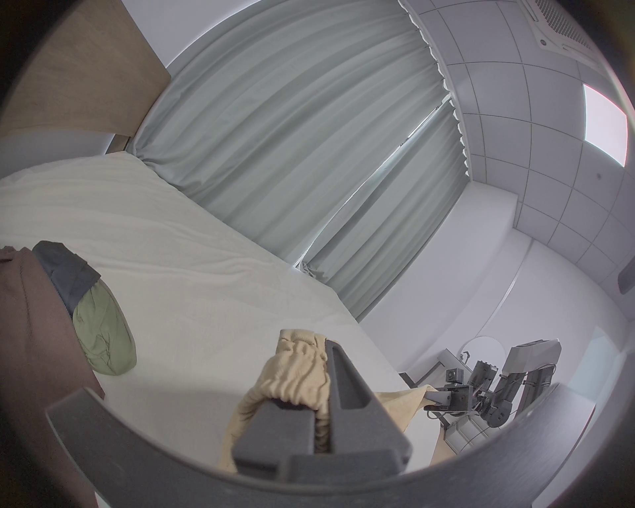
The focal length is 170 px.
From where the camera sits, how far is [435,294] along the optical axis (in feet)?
6.18

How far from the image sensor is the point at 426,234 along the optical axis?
6.549ft

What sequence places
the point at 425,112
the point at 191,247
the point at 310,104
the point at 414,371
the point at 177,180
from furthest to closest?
the point at 414,371, the point at 425,112, the point at 310,104, the point at 177,180, the point at 191,247

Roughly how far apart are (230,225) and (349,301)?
58.73 inches

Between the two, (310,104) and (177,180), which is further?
(310,104)

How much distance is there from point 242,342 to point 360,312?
6.468ft

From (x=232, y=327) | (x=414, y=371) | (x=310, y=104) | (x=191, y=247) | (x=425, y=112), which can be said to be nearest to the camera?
(x=232, y=327)

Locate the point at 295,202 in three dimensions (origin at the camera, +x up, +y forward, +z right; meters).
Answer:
(0.368, 1.177, -0.153)

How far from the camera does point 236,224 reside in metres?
1.09

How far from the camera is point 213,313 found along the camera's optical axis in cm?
39.5

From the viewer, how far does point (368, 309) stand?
7.179 ft

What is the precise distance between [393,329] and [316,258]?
144.2cm

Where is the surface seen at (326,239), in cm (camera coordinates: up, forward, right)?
(12.5, 144.1, 7.6)

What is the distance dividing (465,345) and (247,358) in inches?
101.95

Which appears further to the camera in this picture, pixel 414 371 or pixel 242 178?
pixel 414 371

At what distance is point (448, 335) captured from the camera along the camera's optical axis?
68.98 inches

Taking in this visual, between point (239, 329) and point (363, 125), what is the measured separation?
1.45 m

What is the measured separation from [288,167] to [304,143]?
191mm

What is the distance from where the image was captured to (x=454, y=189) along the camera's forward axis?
6.138 feet

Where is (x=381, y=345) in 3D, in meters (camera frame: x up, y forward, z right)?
(-1.187, 1.991, 0.830)

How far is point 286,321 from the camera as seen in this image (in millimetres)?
634

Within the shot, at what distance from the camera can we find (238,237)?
1.00 m

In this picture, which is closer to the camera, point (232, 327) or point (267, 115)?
point (232, 327)
